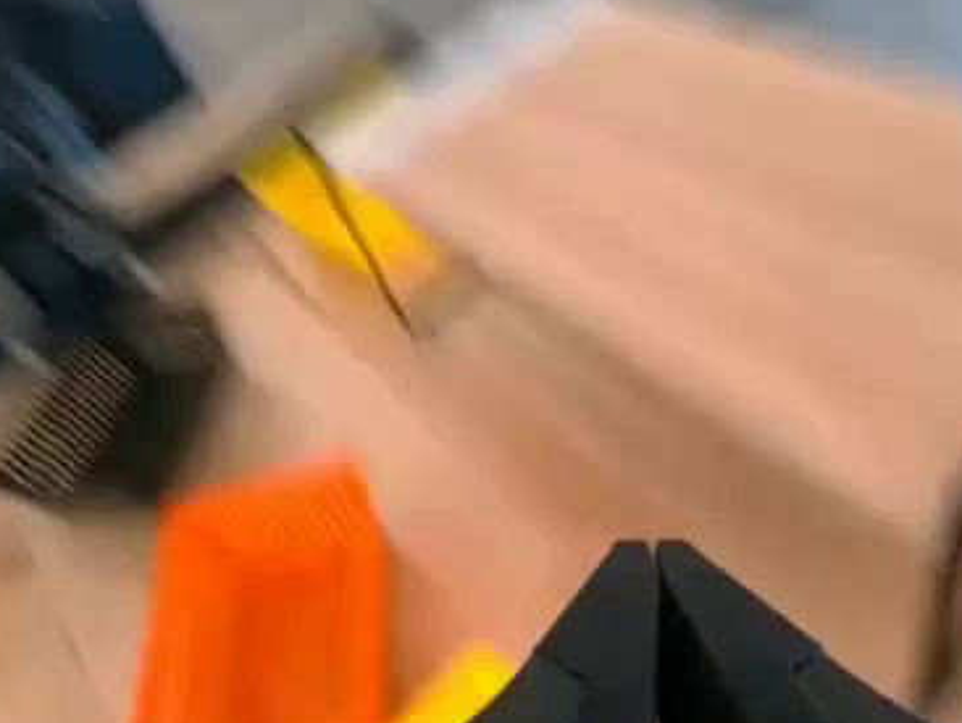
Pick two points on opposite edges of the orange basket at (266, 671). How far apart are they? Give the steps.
Real span ≈ 12.7 cm
Edge pixels: (151, 611), (387, 611)
Span in pixels = 387 - 151 = 236 px
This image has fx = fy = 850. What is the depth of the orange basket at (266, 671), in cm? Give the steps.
Distance from the camera = focal length × real span / span in pixels = 850 × 12.7 / 236 = 45.7 cm
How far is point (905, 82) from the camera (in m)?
0.39
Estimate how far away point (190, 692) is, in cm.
42.8
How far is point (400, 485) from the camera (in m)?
0.50
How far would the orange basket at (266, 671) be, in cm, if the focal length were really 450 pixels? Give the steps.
Distance from the camera = focal length × real span / span in pixels = 450 × 12.7 / 236 = 24.2 cm
